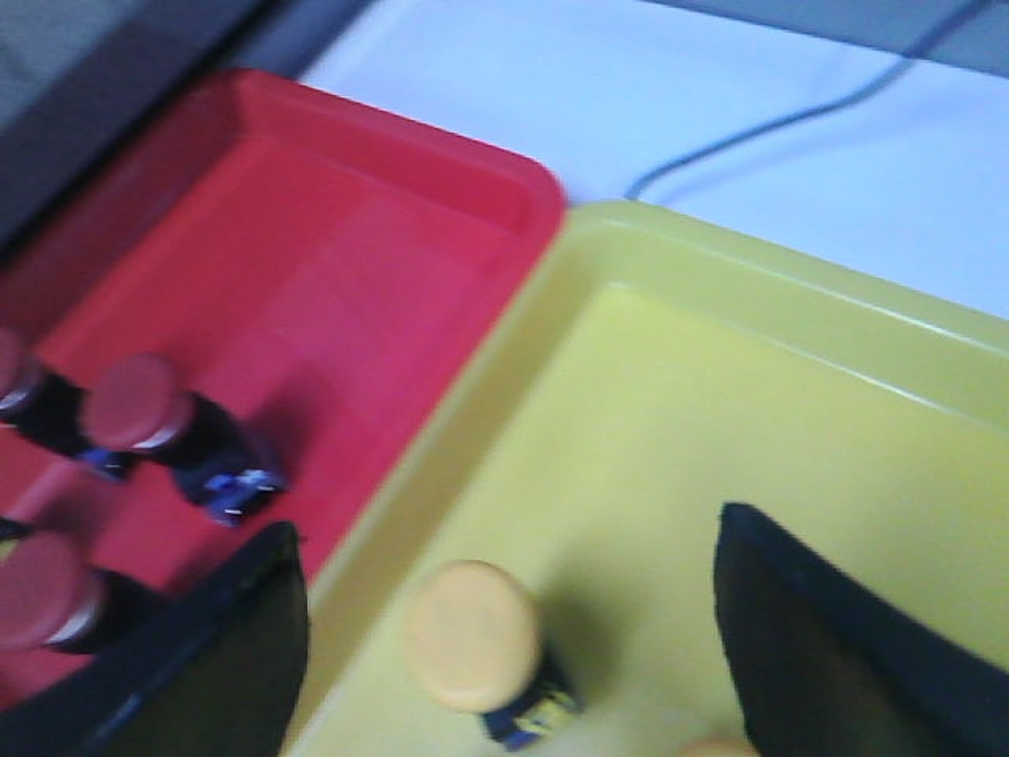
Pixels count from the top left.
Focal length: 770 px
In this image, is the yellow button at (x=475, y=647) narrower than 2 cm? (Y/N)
N
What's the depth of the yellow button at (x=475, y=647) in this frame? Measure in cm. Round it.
Somewhere near 20 cm.
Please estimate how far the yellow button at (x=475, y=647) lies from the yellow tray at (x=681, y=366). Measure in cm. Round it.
About 15 cm.
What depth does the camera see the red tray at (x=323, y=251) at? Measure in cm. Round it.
Approximately 40 cm.
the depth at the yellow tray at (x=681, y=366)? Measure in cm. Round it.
About 31 cm from the camera.
